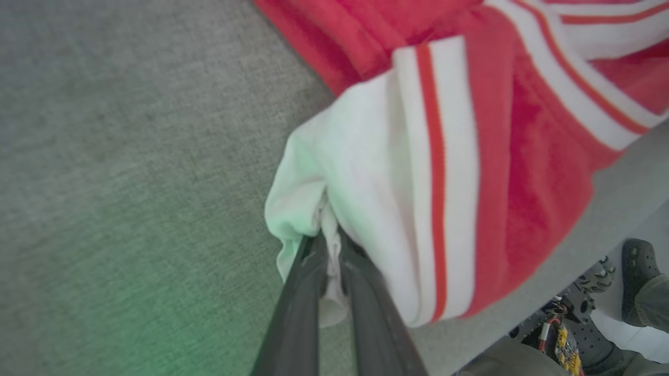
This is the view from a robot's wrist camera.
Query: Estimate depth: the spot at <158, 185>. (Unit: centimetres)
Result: 7.9 cm
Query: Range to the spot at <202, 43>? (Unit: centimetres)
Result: 7.7 cm
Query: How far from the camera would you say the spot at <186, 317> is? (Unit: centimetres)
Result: 8.8 cm
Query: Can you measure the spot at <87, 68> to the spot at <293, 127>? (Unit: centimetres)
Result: 6.2 cm
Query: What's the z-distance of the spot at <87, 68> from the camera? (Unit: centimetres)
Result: 7.1 cm
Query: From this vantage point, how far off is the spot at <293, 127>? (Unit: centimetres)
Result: 8.7 cm
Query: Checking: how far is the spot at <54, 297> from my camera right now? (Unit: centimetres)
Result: 7.6 cm
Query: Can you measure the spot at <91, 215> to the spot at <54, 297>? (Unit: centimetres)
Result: 3.0 cm
